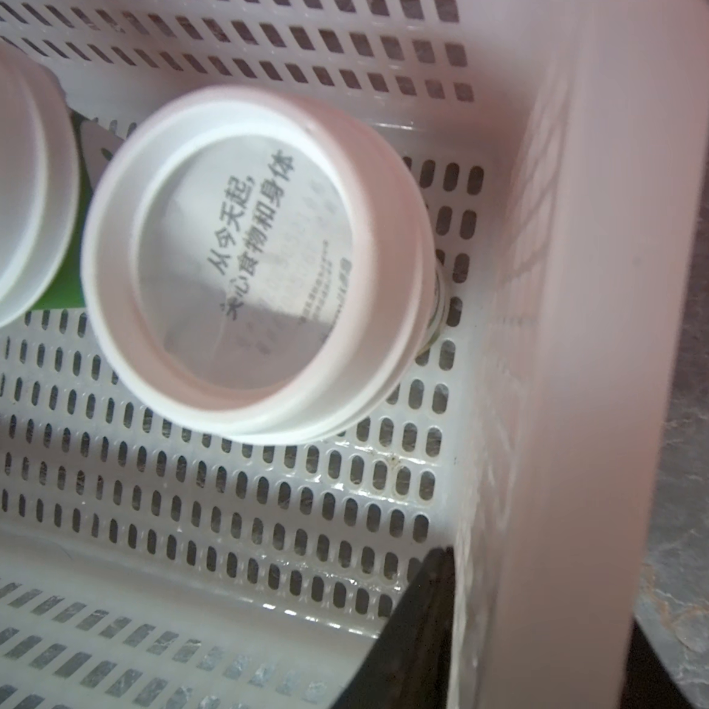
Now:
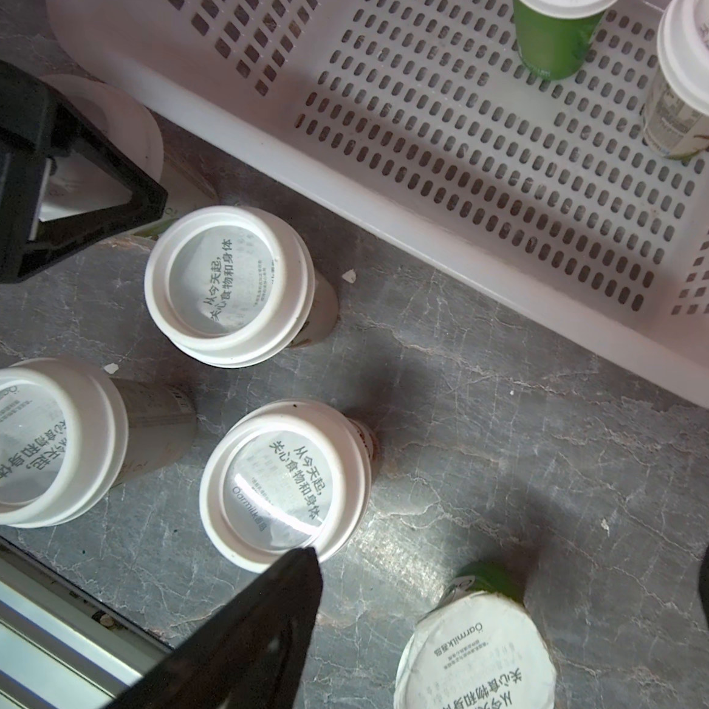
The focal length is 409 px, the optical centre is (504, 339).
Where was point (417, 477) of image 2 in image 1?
out of view
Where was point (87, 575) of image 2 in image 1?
out of view
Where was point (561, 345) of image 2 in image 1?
out of view
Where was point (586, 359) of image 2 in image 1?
out of view
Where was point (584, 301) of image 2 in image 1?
out of view
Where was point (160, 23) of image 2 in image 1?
out of view
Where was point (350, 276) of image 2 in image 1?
out of view
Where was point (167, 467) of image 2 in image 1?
out of view
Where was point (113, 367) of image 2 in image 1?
out of view
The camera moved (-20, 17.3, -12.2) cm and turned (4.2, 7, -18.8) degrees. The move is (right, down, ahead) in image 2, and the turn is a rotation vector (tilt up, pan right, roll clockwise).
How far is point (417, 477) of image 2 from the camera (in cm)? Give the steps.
Match in image 1: out of view, so can't triangulate
Depth ≈ 25.5 cm
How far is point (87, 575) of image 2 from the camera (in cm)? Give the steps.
Match in image 1: out of view, so can't triangulate
Depth ≈ 24.8 cm
